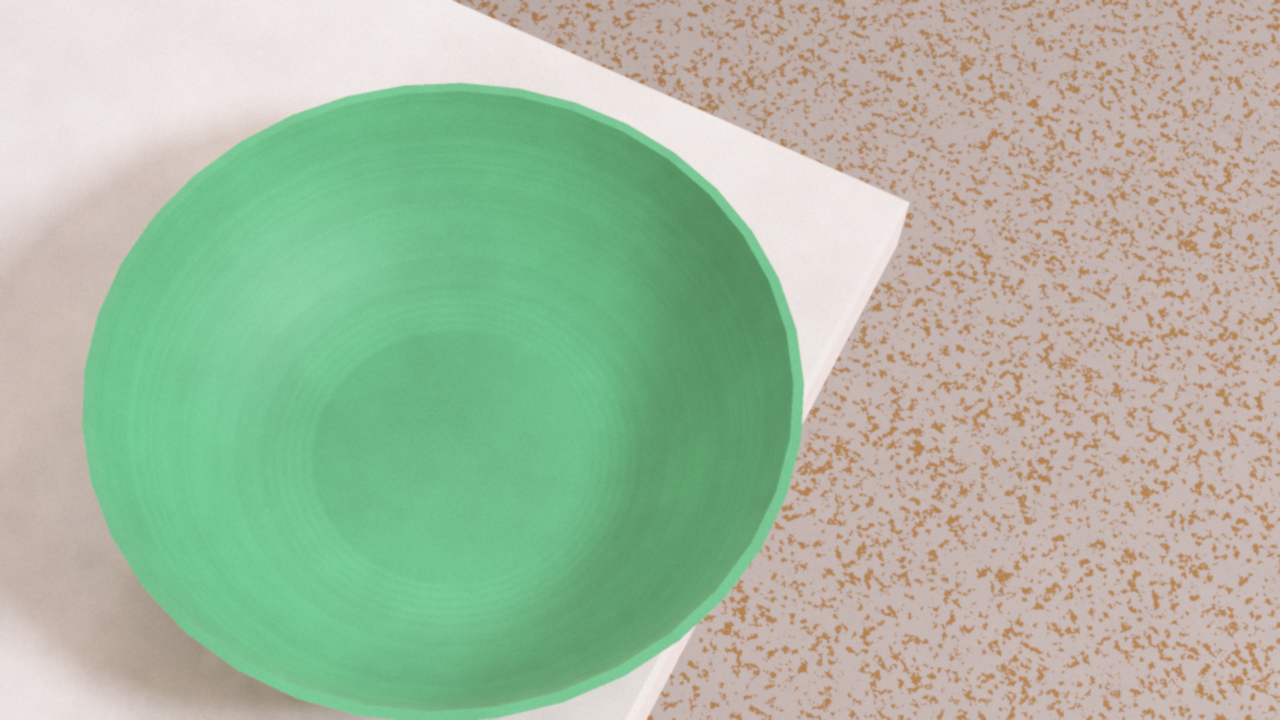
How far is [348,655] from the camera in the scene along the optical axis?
1.834 feet

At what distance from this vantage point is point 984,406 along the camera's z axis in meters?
1.605

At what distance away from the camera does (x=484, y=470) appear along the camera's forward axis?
1.978 ft

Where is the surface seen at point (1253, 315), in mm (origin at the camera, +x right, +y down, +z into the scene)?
(487, -35, 1653)

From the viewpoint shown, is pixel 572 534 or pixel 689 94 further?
pixel 689 94

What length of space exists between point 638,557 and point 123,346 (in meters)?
0.154

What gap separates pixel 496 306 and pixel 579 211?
0.038 meters

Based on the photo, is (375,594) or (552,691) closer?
(552,691)

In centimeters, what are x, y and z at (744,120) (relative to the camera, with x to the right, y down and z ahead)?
(8.6, -19.8, 172.0)

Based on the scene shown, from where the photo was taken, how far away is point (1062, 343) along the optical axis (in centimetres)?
163.4

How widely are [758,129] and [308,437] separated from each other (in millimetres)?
1148

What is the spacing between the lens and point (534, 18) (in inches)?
69.31

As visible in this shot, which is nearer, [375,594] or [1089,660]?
[375,594]

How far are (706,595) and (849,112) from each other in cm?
122.7

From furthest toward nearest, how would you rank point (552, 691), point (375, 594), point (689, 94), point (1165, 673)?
point (689, 94), point (1165, 673), point (375, 594), point (552, 691)

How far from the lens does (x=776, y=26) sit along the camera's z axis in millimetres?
1767

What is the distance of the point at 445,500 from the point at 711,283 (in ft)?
0.324

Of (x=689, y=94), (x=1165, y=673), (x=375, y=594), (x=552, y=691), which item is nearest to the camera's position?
(x=552, y=691)

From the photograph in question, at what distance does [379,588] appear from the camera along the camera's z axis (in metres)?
0.584

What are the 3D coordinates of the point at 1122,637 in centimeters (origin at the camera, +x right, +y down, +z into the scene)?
(35.2, 20.2, 152.0)

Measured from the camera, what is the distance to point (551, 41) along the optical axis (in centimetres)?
175.0

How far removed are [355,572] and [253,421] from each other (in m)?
0.055

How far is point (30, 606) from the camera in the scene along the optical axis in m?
0.582
